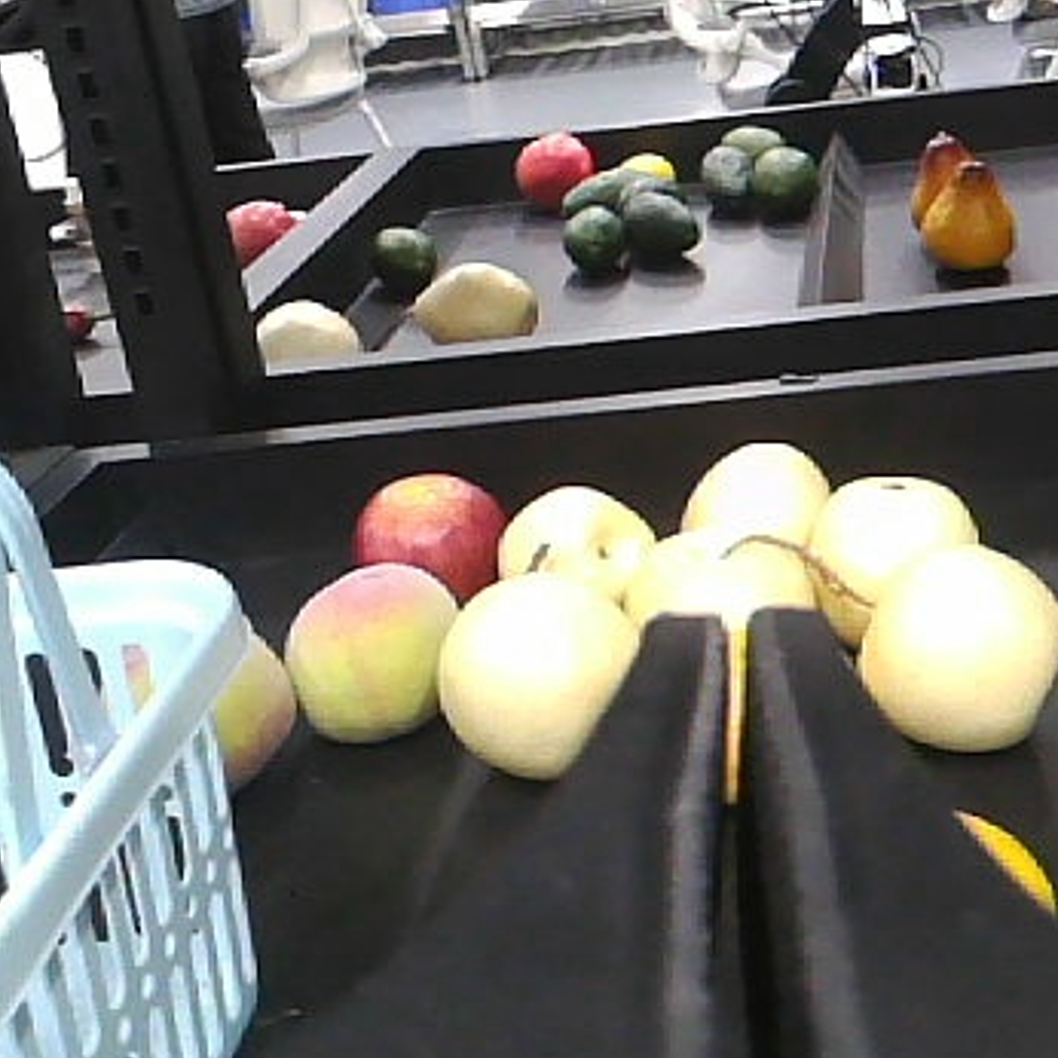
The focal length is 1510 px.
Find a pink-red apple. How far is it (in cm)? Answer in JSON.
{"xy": [368, 637], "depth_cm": 65.5}
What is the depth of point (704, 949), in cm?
7.4
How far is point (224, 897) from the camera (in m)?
0.477
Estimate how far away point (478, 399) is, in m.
0.944
